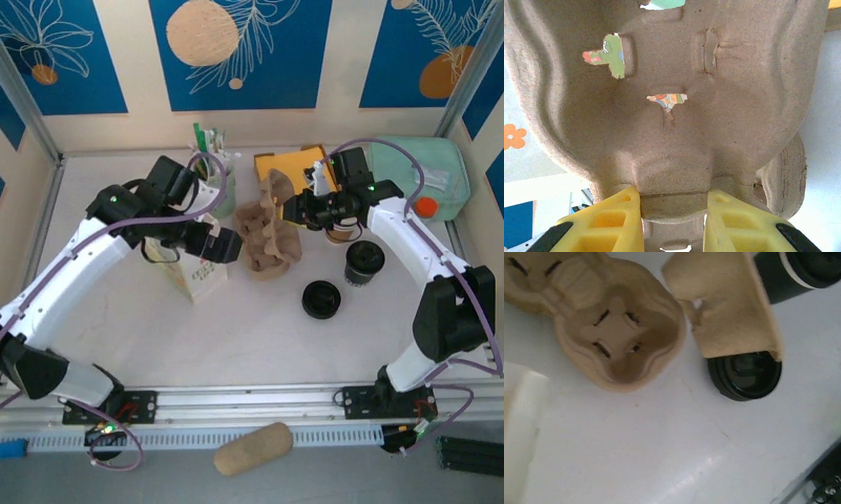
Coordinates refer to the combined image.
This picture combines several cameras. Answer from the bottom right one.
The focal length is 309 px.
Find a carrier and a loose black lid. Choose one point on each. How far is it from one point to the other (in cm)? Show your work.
Carrier: at (728, 298), depth ≈ 16.8 cm
Loose black lid: at (744, 373), depth ≈ 38.1 cm
Gap across the image ≈ 7.2 cm
Depth gap = 38.1 - 16.8 = 21.3 cm
Distance = √(gap across the image² + depth gap²) = √(7.2² + 21.3²) = 22.5 cm
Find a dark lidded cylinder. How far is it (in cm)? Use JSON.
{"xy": [805, 258], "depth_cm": 31.2}
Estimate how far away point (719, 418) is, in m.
0.398
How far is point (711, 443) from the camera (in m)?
0.393
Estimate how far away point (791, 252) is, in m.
0.315
